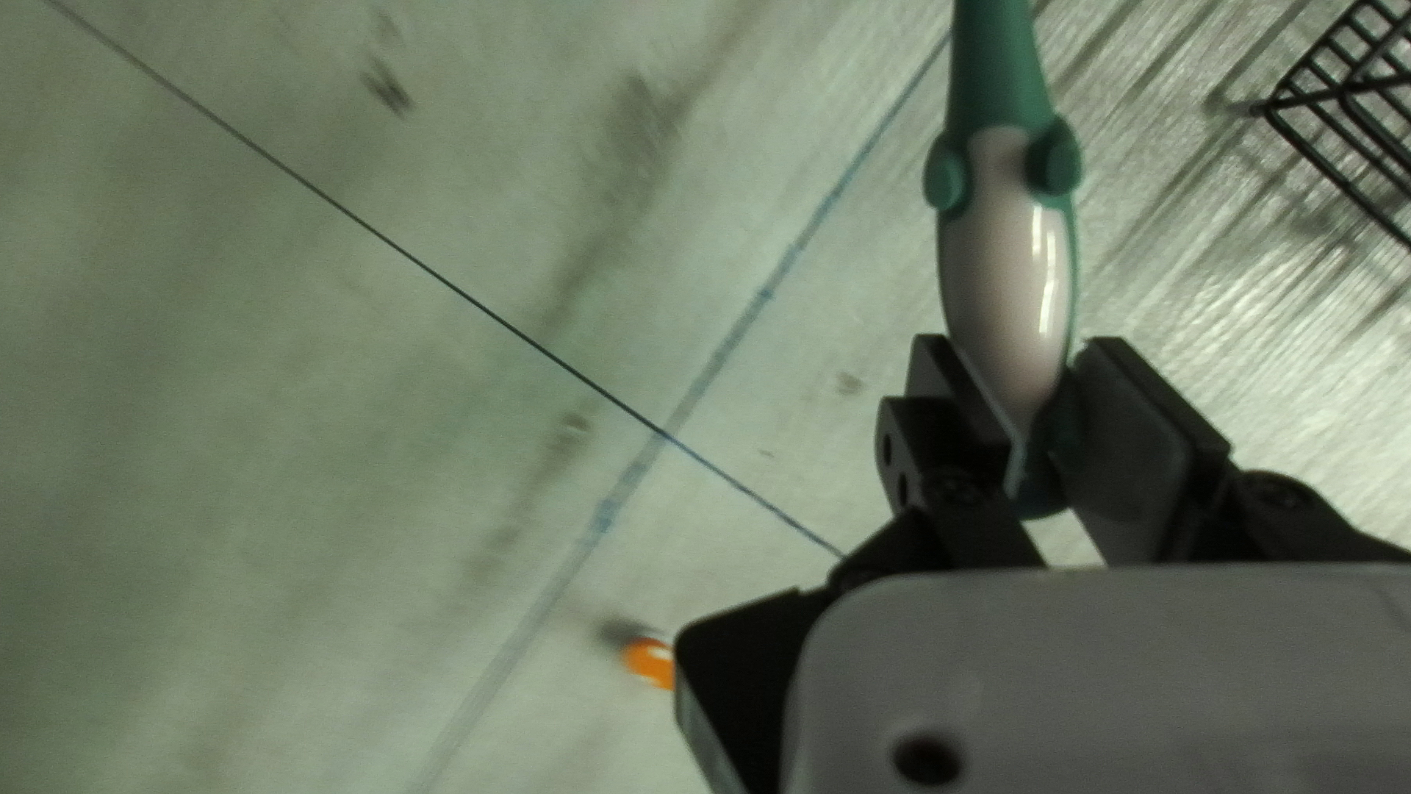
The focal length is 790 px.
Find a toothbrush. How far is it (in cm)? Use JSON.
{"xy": [1002, 164], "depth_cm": 14.1}
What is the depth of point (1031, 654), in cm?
7.3
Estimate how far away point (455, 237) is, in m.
0.232
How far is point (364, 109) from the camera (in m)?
0.221
